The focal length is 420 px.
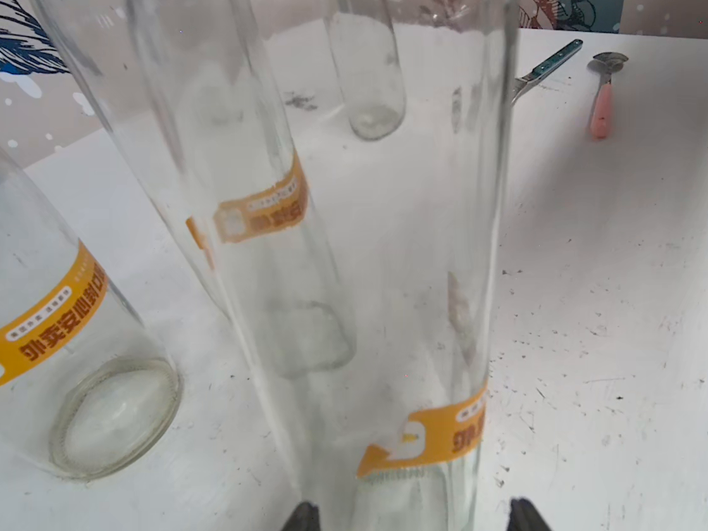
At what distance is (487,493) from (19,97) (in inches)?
25.11

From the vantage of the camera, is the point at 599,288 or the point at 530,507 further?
the point at 599,288

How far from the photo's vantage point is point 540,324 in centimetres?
23.6

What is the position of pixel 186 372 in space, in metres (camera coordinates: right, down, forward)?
(-0.098, 0.061, 0.272)

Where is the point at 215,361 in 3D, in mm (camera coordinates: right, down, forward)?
(-82, 55, 273)

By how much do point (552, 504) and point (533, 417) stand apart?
0.039 meters

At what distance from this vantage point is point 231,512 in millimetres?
204

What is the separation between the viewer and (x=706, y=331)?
20.9 cm

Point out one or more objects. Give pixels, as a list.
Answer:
- label (422,436)

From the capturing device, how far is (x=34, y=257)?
179 mm

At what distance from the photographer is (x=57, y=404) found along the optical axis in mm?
199

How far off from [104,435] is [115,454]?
16 millimetres

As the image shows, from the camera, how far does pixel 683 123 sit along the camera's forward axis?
1.127 ft

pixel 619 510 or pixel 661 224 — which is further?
pixel 661 224

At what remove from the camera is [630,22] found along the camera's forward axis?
54.2 cm

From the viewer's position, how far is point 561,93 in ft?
1.388

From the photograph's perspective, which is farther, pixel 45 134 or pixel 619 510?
pixel 45 134

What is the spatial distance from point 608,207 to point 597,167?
0.051 metres
